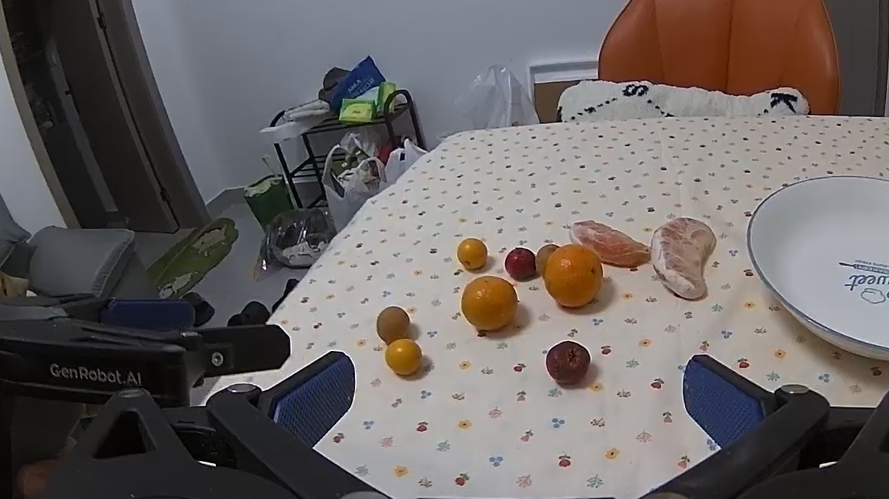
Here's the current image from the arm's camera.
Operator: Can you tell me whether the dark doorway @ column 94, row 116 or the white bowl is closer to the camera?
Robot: That would be the white bowl.
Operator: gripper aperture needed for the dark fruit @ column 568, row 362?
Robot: Roughly 2.6 centimetres.
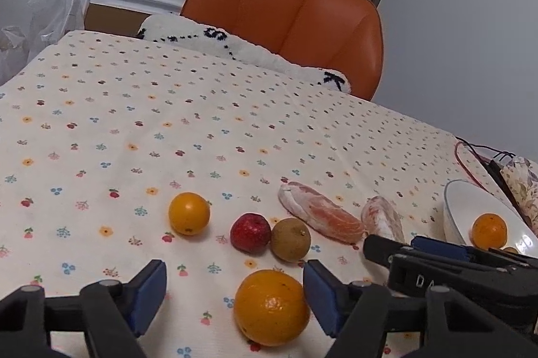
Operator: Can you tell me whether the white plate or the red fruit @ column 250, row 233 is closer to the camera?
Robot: That would be the red fruit.
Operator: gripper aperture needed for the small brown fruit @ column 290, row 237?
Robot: Roughly 2.5 centimetres.
